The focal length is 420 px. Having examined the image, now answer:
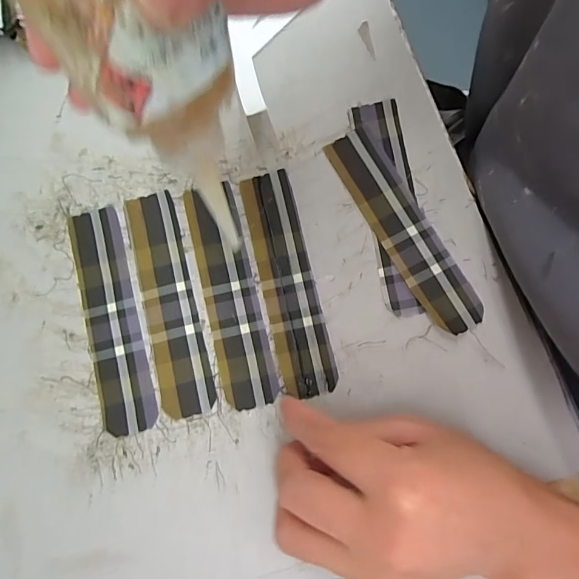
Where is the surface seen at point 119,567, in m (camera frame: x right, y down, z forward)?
(-0.092, 0.150, 0.229)

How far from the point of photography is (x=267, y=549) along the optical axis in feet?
0.755

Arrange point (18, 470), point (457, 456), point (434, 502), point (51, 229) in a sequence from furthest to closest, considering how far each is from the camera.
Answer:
point (51, 229)
point (18, 470)
point (457, 456)
point (434, 502)

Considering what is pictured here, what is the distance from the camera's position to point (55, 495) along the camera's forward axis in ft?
0.785

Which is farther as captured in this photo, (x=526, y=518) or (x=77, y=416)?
(x=77, y=416)

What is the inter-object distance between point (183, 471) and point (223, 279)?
11.4cm

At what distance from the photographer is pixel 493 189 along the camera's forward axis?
0.825ft

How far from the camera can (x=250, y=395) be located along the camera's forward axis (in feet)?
0.821

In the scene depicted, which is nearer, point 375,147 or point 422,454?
point 422,454

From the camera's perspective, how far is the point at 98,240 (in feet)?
0.897

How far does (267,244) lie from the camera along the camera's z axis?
0.882 feet

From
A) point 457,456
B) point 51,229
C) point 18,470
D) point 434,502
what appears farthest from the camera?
point 51,229

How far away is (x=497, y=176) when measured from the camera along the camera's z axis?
0.823ft

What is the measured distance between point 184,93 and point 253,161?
13.3 centimetres

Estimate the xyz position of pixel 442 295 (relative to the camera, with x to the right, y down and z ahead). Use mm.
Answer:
(92, 4, 253)

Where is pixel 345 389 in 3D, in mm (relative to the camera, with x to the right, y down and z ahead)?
(33, 59, 248)

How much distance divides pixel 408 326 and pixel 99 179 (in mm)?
220

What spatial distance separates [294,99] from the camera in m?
0.287

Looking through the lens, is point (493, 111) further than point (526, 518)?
Yes

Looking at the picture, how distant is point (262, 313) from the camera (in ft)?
0.854

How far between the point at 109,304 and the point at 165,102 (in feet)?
0.506

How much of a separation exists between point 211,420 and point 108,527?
0.257 feet
